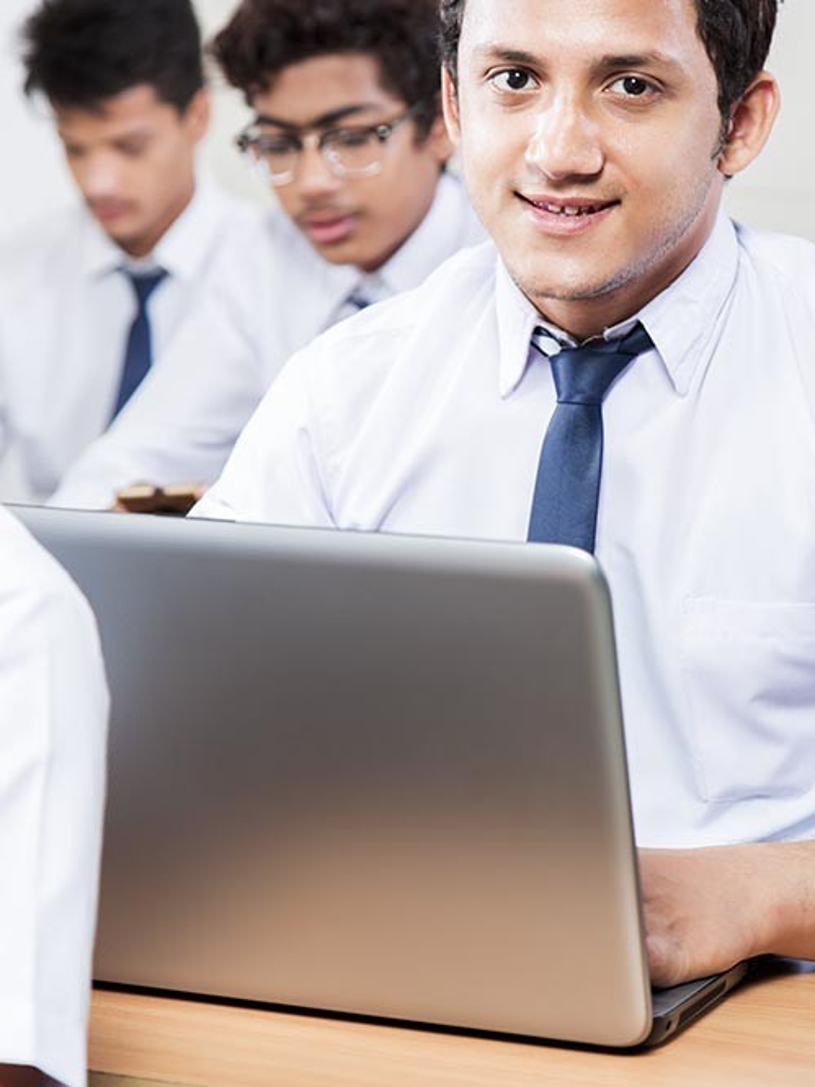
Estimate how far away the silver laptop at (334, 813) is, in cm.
157.5
